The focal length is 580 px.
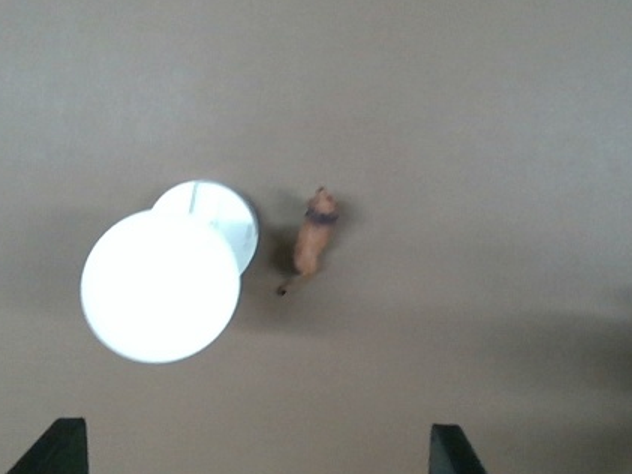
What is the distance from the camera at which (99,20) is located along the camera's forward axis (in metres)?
0.618

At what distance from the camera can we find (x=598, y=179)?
0.654 metres

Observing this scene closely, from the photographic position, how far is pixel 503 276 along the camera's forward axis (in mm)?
664

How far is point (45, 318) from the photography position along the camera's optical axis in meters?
0.657

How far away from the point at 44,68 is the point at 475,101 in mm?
472

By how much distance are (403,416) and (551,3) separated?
1.598ft

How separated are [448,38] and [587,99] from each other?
0.551ft

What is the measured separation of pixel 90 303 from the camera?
1.390 ft

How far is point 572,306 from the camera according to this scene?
67.1 cm

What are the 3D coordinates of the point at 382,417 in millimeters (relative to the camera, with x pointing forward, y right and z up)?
(681, 77, -211)

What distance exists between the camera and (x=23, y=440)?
0.674 m

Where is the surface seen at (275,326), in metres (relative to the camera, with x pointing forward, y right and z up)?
(0.665, -0.047, -0.102)

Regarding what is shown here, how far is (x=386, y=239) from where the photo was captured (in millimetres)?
656

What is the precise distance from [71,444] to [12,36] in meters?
0.613

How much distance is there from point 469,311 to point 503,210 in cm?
12.0

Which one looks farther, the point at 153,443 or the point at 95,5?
the point at 153,443

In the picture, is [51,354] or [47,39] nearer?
[47,39]

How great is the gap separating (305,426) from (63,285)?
0.323 metres

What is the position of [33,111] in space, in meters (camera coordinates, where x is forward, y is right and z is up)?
(0.628, -0.311, 0.138)

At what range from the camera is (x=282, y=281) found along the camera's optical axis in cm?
65.9
